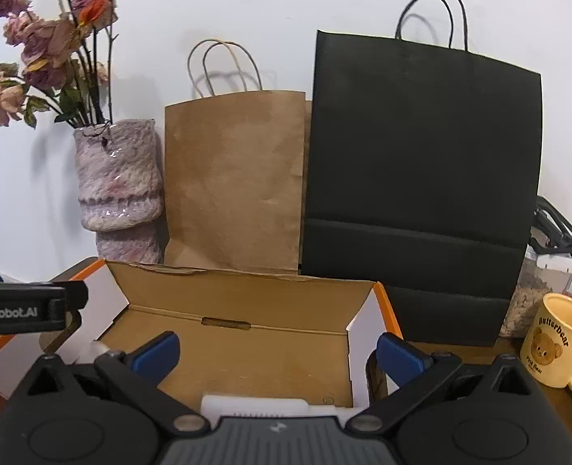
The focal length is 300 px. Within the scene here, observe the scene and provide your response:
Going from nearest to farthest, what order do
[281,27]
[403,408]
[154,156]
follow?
1. [403,408]
2. [281,27]
3. [154,156]

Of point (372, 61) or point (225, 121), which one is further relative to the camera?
point (225, 121)

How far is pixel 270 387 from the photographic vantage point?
245 millimetres

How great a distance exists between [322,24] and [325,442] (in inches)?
17.15

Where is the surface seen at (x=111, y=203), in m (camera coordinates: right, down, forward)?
(-0.230, -0.043, 0.351)

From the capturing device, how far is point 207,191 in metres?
0.38

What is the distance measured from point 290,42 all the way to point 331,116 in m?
0.17

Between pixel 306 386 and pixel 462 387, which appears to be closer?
pixel 462 387

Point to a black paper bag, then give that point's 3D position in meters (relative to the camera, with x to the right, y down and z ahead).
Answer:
(421, 173), at (0.131, -0.060, 0.271)

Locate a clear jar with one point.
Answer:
(539, 291)

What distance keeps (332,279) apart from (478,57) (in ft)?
0.93

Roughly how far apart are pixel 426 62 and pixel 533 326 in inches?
12.19

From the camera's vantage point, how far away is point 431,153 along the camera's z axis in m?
0.26

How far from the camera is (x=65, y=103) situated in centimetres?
32.2

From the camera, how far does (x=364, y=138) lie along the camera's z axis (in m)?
0.28

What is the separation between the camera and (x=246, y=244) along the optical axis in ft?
1.20

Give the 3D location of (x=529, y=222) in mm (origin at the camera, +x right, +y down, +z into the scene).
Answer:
(260, -18, 245)

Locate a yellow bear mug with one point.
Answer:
[559,339]

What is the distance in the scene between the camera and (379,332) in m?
0.24

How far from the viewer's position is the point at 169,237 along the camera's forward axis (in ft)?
1.53

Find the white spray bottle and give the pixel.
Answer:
(254, 407)
